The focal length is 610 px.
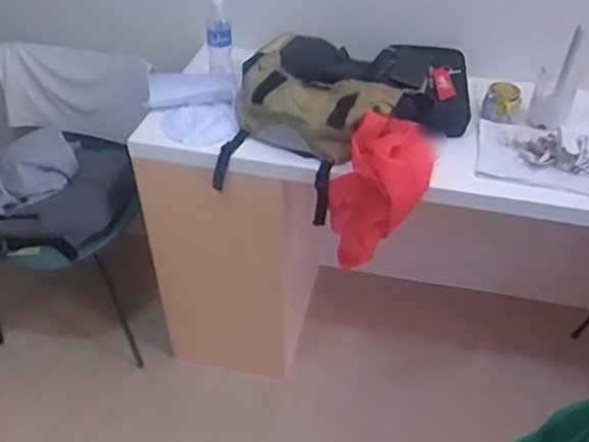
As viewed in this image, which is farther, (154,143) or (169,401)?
(169,401)

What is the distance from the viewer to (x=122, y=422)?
188.1 cm

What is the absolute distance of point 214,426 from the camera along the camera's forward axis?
1935mm

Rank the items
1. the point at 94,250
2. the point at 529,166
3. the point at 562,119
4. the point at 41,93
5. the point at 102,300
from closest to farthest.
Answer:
the point at 529,166 → the point at 562,119 → the point at 94,250 → the point at 41,93 → the point at 102,300

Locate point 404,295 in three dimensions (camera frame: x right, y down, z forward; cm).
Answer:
(36.7, 24.9, 203.3)

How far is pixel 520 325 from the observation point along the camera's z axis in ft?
6.488

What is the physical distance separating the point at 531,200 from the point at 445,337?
0.923 metres

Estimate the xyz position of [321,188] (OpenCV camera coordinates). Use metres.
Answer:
(0.058, -0.067, 1.285)

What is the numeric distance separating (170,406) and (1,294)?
61.2 cm

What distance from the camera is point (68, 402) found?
1.849m

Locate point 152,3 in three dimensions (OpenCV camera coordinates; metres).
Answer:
(-0.428, -0.655, 1.860)

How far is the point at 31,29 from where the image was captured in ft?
6.743

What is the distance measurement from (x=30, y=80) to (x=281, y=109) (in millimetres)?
849

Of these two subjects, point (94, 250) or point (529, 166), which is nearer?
point (529, 166)

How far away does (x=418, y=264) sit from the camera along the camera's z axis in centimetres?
199.2

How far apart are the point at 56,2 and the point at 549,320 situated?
1.871 metres

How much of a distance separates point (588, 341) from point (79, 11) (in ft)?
6.252

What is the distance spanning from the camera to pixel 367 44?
5.297ft

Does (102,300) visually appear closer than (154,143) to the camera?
No

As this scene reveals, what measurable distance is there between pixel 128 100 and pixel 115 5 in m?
0.323

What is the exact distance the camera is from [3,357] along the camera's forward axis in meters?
1.781

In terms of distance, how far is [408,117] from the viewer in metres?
1.266

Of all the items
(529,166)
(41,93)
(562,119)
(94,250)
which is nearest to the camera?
(529,166)
